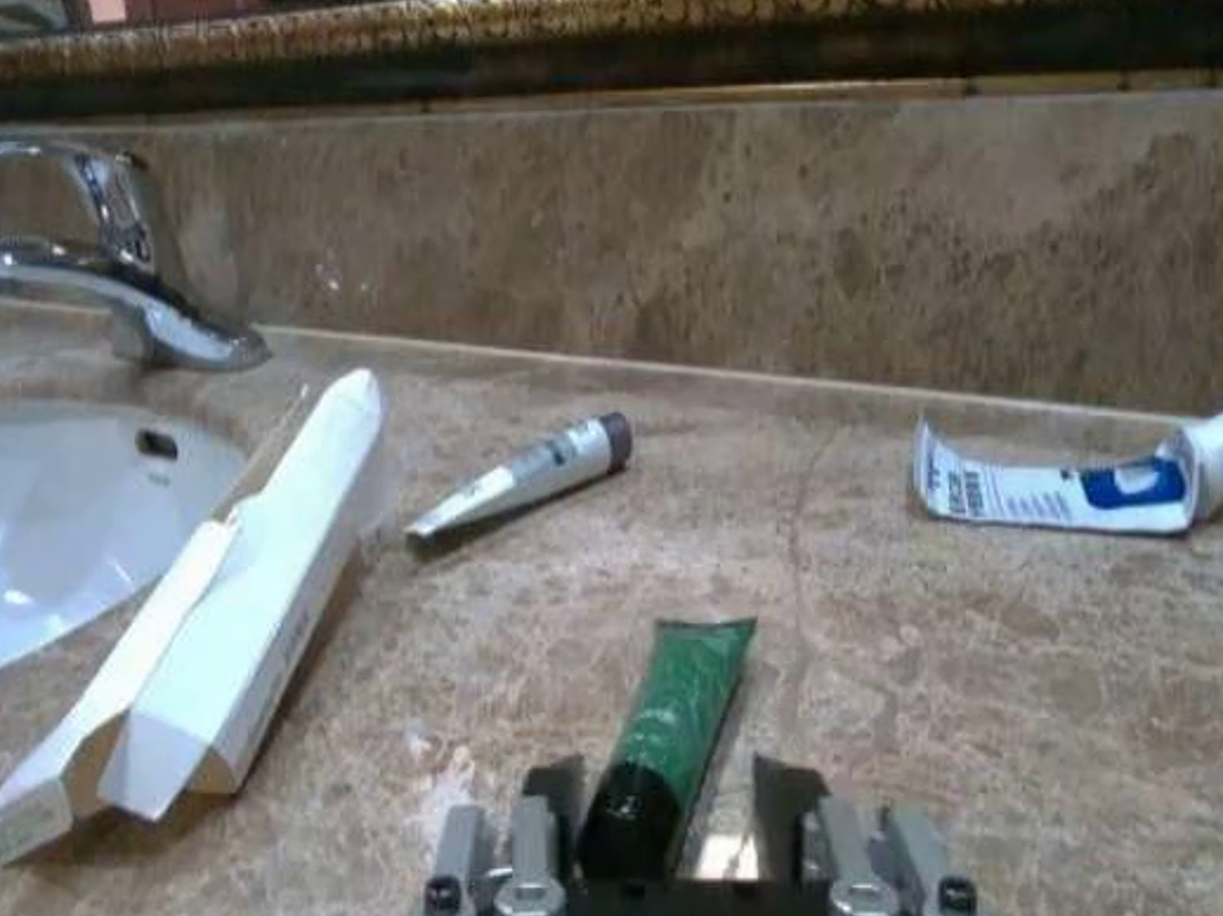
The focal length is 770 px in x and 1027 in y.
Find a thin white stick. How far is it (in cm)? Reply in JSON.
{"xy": [520, 480], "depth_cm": 36.4}
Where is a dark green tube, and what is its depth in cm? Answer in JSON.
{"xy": [678, 704], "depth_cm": 23.1}
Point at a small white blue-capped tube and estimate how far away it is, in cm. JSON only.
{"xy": [1084, 485], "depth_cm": 35.4}
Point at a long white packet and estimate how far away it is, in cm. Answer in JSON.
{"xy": [223, 614], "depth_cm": 24.3}
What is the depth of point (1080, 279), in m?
0.407
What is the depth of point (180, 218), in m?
0.647
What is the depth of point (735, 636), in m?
0.263
